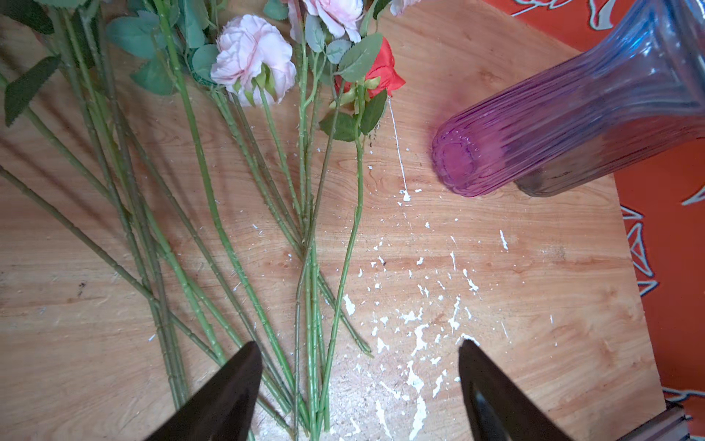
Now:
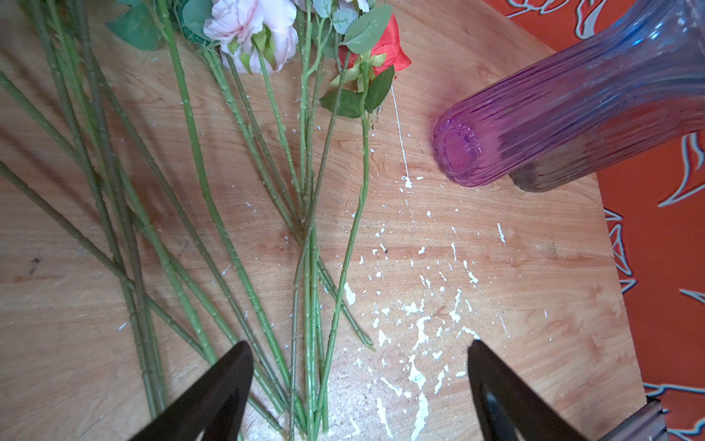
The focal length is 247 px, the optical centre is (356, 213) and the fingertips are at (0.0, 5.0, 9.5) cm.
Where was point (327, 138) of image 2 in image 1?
[324, 161]
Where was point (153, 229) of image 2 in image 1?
[173, 255]
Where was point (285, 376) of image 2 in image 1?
[290, 381]
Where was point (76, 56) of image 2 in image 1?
[106, 111]
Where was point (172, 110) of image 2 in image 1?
[187, 146]
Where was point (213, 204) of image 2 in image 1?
[223, 229]
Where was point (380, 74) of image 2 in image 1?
[374, 97]
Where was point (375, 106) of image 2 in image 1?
[371, 127]
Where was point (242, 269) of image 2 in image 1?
[249, 287]
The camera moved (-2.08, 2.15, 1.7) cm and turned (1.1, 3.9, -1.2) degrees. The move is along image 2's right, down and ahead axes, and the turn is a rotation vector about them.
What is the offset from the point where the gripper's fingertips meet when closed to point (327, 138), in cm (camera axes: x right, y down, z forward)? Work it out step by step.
Match in image 1: (324, 161)
Lens distortion: small
Corrected for the turn = (324, 161) rotated by (-1.1, -3.9, 1.2) degrees = (308, 165)
Disparity in y = 165 - 138 = 27 px
Pixels from centre = 165 - 213 = -48 px
Depth = (focal length * move down - pixels from centre * move ahead) / disparity = (247 * 2.15 - (-48) * 1.7) / 27 = (531.05 - (-81.6)) / 27 = 612.65 / 27 = 22.7 cm
Right of the camera: about -2.7 cm
Down from the camera: about -6.5 cm
From the fingertips = (right, down, depth) - fingertips = (-2.7, -6.5, 22.7) - (0.0, 5.0, 9.5) = (-2.7, -11.5, 13.2) cm
Would the fingertips close on that exact spot? no
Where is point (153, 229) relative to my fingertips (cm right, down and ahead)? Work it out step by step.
Match in image 1: (173, 255)
Lens distortion: small, but non-square pixels can throw off triangulation
Estimated depth: about 16.5 cm
Right of the camera = (x - centre x) * depth / focal length = (153 - 356) * 16.5 / 247 = -13.6 cm
Down from the camera = (y - centre y) * depth / focal length = (229 - 213) * 16.5 / 247 = 1.1 cm
From the fingertips = (right, down, depth) - fingertips = (-13.6, 1.1, 16.5) - (0.0, 5.0, 9.5) = (-13.6, -3.9, 7.0) cm
Would the fingertips close on that exact spot? no
